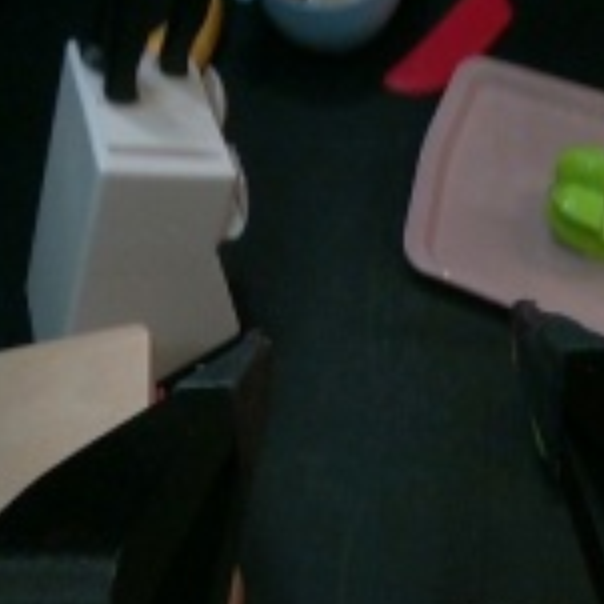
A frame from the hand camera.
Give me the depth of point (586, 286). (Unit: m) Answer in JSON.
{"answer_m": 0.358}

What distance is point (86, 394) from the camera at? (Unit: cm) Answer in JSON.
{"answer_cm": 25.8}

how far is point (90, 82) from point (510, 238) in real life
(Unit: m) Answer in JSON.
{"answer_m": 0.244}

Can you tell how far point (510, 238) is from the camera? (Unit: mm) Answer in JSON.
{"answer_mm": 375}

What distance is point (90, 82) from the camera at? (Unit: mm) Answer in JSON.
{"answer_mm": 314}

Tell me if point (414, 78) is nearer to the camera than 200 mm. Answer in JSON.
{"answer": false}

